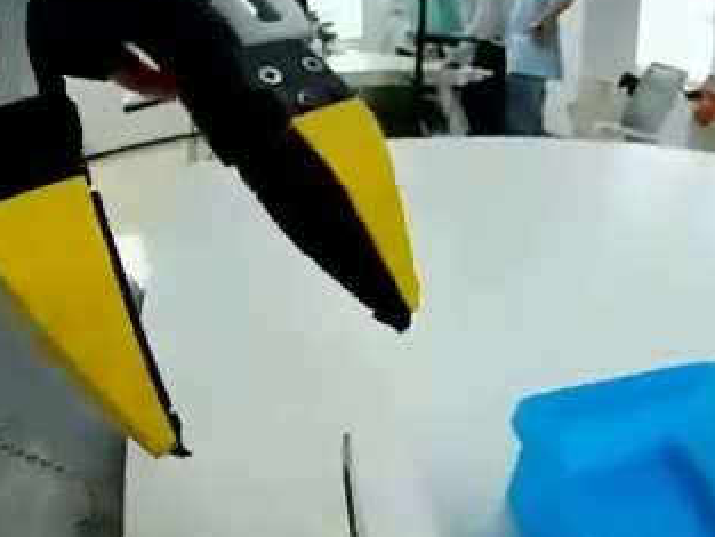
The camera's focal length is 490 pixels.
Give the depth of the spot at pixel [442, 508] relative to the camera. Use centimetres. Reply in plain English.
In this image, the depth of the spot at pixel [442, 508] is roughly 18.0 centimetres.
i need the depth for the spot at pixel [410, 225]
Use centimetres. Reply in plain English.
Relative to the camera, the spot at pixel [410, 225] sits at a depth of 43.4 centimetres.
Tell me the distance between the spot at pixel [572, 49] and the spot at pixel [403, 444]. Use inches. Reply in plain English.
The actual distance between the spot at pixel [572, 49] and the spot at pixel [403, 444] is close to 146.8 inches.
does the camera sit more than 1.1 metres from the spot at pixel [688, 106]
yes
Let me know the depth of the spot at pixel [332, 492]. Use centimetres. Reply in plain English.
The estimated depth of the spot at pixel [332, 492] from the camera is 18.9 centimetres.
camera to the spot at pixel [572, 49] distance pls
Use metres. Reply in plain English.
The spot at pixel [572, 49] has a depth from the camera of 3.102 metres.
